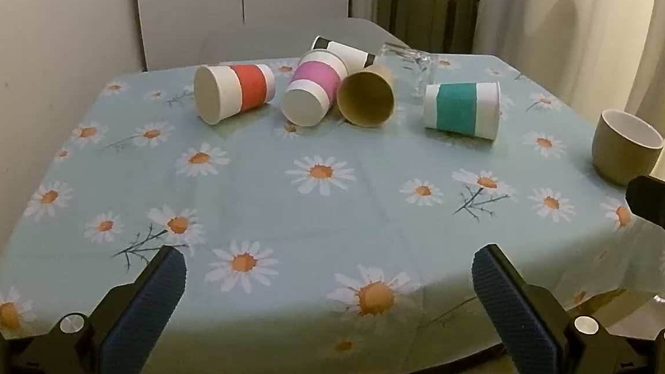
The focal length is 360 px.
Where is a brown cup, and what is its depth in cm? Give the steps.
Location: (366, 94)
Endpoints: (365, 68), (365, 127)
Apparent size = 127 - 68 = 59 px
Physical size ≈ 7.3 cm
Distance from the camera = focal length · physical size / apparent size = 360 · 7.3 / 59 = 44.5 cm
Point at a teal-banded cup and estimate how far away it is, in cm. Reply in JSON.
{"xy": [453, 108], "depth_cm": 40.4}
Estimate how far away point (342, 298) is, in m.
0.240
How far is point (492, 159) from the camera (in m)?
0.392
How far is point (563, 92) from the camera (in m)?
1.002
